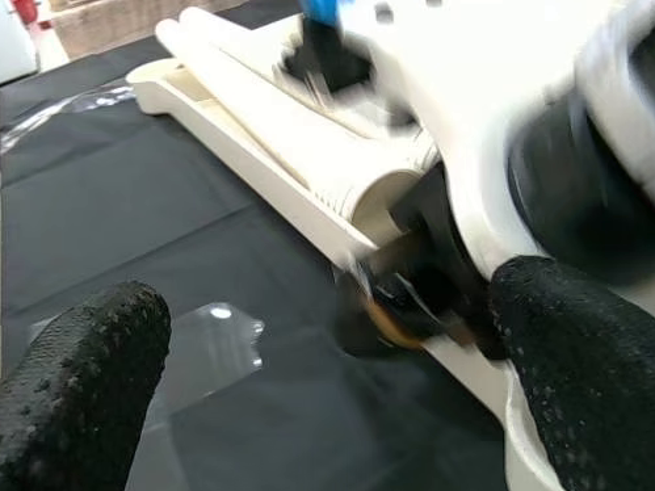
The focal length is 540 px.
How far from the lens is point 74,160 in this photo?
1.591 ft

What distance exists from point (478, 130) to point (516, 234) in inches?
1.13

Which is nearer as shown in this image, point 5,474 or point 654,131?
point 5,474

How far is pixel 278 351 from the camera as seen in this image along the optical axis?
257mm

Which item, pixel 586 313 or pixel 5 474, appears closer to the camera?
pixel 5 474

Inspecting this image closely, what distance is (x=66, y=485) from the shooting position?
2.42 inches

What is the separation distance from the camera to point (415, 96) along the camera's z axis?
6.07 inches

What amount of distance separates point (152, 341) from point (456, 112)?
0.097m

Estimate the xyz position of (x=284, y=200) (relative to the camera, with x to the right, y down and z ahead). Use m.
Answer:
(-0.026, -0.027, 0.323)

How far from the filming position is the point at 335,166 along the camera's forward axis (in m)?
0.277

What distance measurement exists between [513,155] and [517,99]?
0.059 feet

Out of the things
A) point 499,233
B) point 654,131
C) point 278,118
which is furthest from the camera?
point 278,118

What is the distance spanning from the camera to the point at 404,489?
0.193 m

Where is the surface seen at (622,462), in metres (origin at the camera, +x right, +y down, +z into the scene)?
(0.037, 0.027, 0.068)

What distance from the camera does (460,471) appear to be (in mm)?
195

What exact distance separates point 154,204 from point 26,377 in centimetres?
34.8

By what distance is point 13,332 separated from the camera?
0.308 m

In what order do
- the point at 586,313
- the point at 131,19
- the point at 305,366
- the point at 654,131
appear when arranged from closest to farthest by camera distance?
the point at 586,313
the point at 654,131
the point at 305,366
the point at 131,19

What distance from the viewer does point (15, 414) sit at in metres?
0.060

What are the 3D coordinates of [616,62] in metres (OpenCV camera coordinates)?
(0.055, -0.035, 0.106)

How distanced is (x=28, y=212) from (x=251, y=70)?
0.219 meters

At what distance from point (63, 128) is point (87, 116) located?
29 millimetres

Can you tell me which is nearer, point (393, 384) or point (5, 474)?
point (5, 474)
